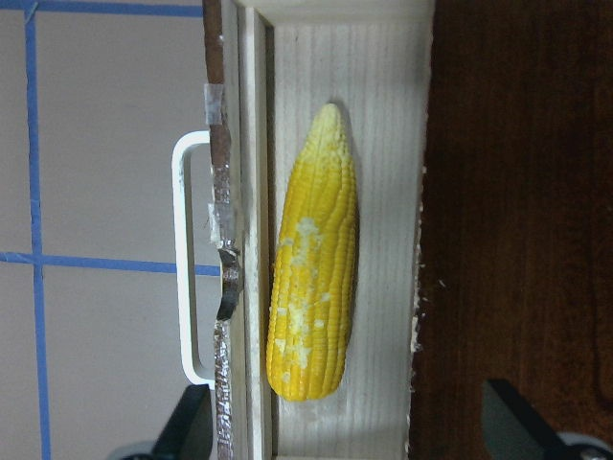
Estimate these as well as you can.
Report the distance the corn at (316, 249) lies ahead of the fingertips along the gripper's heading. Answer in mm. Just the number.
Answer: 114
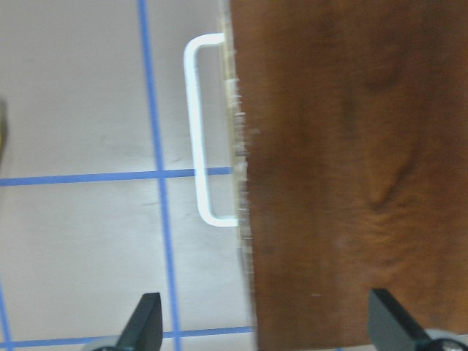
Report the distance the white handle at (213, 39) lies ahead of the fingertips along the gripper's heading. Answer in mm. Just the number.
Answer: 272
